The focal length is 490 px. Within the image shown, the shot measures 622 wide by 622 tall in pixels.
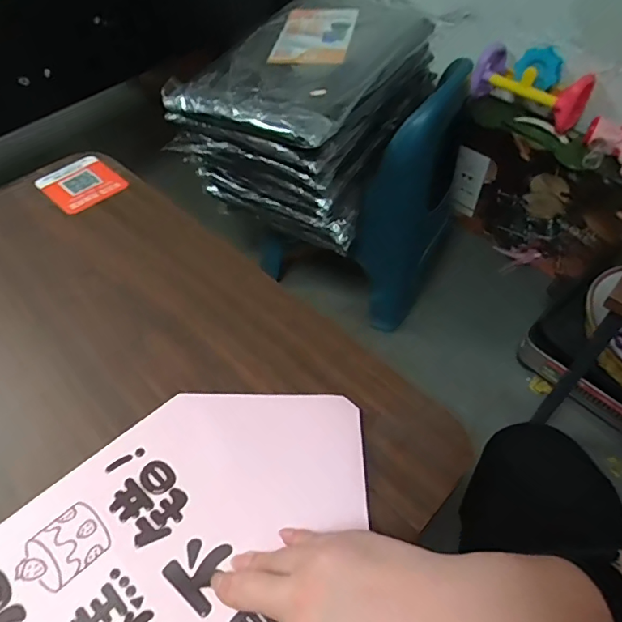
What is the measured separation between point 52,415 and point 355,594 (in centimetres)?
29.2

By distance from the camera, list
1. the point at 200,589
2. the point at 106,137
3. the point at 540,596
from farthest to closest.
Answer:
the point at 106,137, the point at 200,589, the point at 540,596

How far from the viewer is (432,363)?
1.171 metres

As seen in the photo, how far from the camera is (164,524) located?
34.0cm

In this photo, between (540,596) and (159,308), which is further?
(159,308)

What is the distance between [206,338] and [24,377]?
0.157m

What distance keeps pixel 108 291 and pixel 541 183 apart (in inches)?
41.22

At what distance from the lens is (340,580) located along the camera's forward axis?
24.7 cm

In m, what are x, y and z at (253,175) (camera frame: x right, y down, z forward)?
(-0.109, -0.254, 0.918)

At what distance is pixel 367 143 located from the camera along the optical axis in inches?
34.95

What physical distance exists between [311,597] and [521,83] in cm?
121.6

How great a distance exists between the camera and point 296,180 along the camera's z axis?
33.36 inches

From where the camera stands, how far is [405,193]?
3.193 ft

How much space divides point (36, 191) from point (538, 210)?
1104 mm

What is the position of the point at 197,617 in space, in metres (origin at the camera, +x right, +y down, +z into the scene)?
(-0.072, 0.193, 0.308)

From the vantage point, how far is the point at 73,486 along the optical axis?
1.152 feet

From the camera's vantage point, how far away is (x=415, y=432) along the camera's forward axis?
0.395 m

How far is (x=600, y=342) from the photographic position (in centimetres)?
94.3

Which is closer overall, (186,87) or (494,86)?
(186,87)

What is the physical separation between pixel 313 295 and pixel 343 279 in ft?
0.326

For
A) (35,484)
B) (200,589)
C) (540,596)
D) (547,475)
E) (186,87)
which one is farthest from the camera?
(186,87)

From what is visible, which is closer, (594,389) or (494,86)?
(594,389)

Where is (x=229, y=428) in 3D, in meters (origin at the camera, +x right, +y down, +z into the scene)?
(-0.064, 0.092, 0.383)
